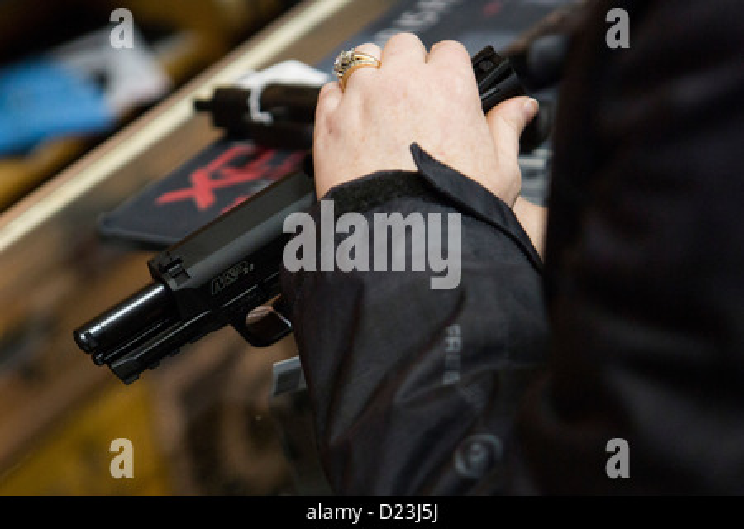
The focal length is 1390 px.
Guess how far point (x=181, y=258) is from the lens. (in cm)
approx. 56.2 cm
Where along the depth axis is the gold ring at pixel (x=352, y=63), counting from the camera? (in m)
approx. 0.567 m
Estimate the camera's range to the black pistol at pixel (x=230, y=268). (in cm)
approx. 56.6 cm
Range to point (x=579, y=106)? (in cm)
approx. 41.0 cm
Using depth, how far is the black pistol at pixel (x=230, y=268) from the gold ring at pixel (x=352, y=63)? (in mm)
approx. 98 mm
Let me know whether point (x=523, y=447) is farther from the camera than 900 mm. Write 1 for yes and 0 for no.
0
